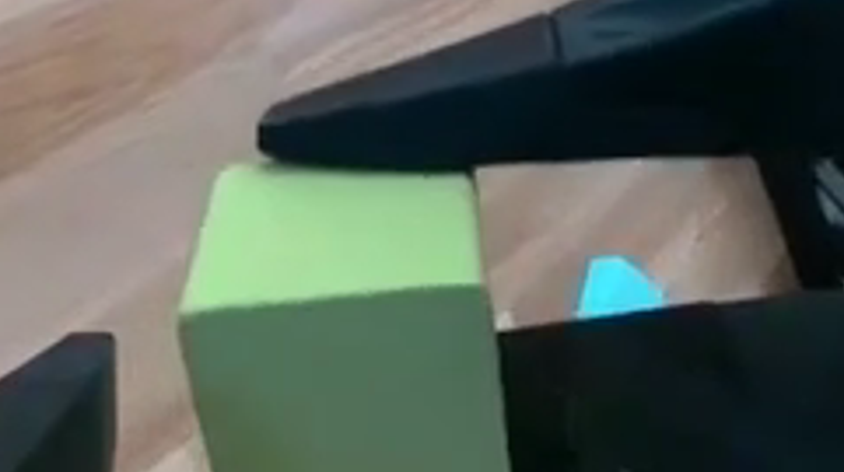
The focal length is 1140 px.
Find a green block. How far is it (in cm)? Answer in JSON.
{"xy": [337, 326], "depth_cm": 11.6}
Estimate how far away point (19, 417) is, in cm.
8.4
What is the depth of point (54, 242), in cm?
29.8
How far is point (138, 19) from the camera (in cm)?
32.3
